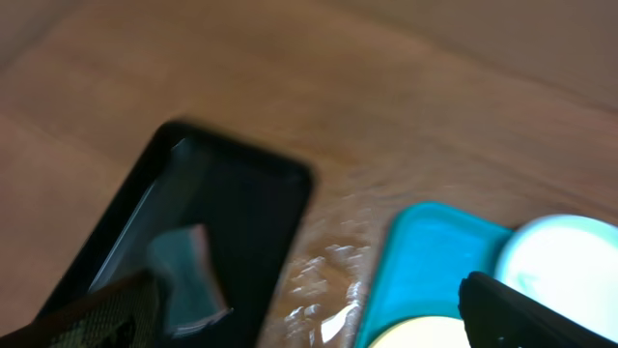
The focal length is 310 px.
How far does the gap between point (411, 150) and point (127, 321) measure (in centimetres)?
37.8

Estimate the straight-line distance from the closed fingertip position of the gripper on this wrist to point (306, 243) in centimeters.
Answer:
25.7

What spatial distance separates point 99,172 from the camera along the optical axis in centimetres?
36.5

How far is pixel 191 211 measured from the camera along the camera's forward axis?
351 mm

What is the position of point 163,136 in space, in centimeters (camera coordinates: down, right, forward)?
(-4.4, -16.7, 35.5)

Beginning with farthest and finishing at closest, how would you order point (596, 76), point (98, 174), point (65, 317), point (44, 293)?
point (596, 76), point (98, 174), point (44, 293), point (65, 317)

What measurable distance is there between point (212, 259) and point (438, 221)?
258 millimetres

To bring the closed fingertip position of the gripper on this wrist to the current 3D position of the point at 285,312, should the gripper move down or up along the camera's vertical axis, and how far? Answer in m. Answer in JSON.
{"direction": "down", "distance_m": 0.106}

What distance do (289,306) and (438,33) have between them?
45.4 centimetres

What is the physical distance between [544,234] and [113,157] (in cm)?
50.4

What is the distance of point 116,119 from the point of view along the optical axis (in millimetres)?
395

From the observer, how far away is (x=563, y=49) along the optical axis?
492 millimetres

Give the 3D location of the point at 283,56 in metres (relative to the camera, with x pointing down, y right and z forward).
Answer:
(-0.172, -0.039, 0.456)

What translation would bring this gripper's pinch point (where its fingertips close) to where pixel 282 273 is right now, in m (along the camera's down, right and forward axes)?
(0.070, -0.029, 0.238)

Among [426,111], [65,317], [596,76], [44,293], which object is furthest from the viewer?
[596,76]

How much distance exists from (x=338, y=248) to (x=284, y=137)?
15.3 centimetres

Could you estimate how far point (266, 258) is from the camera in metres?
0.335

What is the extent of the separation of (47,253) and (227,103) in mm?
258

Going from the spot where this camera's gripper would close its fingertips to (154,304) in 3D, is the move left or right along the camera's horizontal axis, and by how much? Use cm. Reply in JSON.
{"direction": "left", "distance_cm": 4.6}

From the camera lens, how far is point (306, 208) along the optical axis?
0.362m

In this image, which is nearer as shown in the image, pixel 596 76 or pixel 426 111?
pixel 426 111

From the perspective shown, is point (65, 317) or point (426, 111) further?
point (426, 111)

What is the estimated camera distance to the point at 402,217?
36.3 cm

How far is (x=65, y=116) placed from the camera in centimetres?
39.2

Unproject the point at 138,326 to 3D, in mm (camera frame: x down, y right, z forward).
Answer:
(41, -47, 85)

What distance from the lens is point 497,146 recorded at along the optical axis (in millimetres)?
417
